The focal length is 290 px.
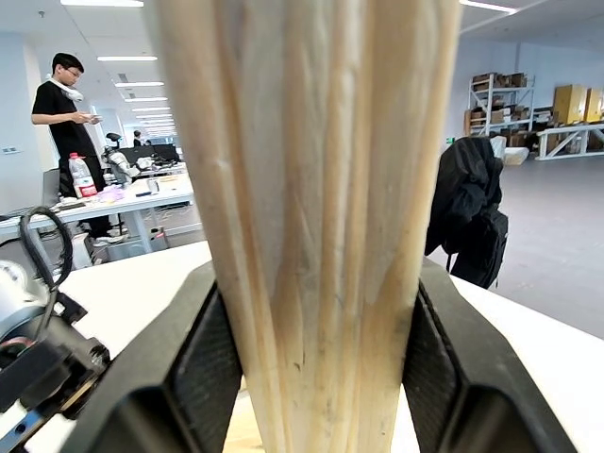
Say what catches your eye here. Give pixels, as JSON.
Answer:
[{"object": "leg", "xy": [311, 237]}]

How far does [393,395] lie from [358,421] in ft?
0.042

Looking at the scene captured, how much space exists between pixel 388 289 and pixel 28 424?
26.0 centimetres

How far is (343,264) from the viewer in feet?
0.204

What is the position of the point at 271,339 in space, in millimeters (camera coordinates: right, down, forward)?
(-11, 25, 71)

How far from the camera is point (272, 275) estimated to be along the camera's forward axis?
0.064 meters

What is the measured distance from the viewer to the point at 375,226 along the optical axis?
0.202ft

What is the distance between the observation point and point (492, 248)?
1204 mm

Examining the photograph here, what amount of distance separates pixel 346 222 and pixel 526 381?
0.045 metres

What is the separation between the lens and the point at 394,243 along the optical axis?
0.062m

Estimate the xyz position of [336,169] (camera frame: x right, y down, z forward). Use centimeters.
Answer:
(0.5, -1.5, 6.0)

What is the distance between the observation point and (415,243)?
0.063 m

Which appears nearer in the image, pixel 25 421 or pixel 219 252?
pixel 219 252

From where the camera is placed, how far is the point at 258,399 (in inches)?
3.30

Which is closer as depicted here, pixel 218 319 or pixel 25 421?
pixel 218 319

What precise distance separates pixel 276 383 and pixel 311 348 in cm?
1.7

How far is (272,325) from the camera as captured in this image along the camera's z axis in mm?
69

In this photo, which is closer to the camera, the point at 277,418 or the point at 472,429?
the point at 472,429
